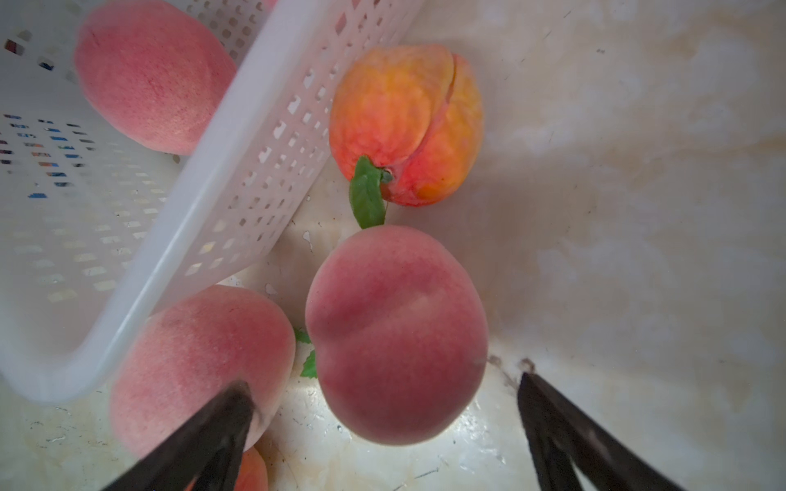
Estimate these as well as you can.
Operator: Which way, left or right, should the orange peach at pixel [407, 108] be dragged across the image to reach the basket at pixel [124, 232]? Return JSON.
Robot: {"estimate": "left"}
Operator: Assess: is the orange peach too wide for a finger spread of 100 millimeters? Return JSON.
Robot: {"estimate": false}
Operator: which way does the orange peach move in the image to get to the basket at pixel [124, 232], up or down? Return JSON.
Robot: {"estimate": "down"}
